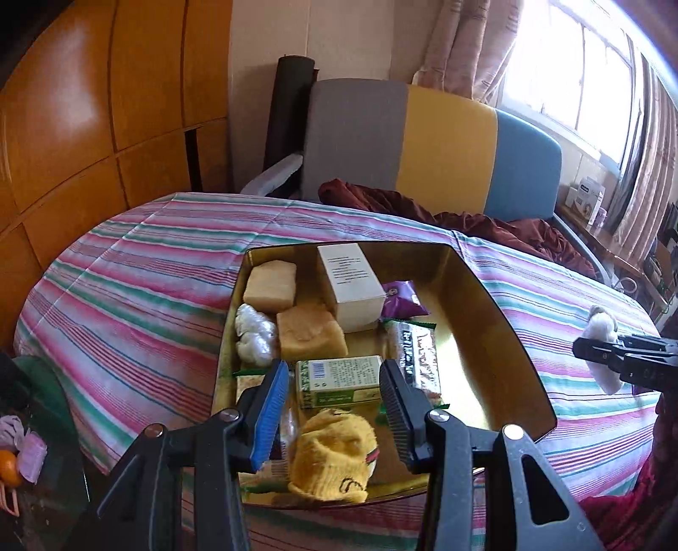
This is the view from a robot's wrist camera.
please estimate depth for the gold tray located at <500, 352>
Roughly is fine. 235 mm
Work out how far the point at <318, 359> is from the gold tray located at <500, 352>. Roughly is fine. 194 mm
Estimate the camera's range to the point at <398, 379>. Roughly is fine. 97 mm
How much distance separates the camera from the point at <318, 359>? Roughly is fine. 225 mm
Estimate the real-world distance between the point at <398, 379> and the point at <520, 429>. Roughly is fine. 52 mm
What's farther from the viewpoint: the point at <283, 257> or the point at <449, 168>? the point at <449, 168>
depth from camera for the point at <284, 280>
Roughly is fine. 285 mm
